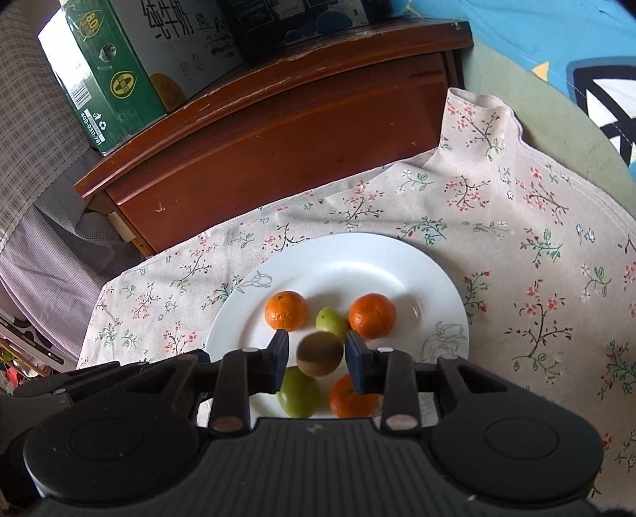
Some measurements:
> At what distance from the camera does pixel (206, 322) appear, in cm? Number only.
27.7
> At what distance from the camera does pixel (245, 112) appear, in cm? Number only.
26.3
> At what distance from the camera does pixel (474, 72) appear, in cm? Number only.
22.2
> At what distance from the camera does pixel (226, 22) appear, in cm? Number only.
37.7
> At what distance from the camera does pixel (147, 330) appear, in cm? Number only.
30.6
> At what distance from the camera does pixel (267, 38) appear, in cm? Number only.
39.3
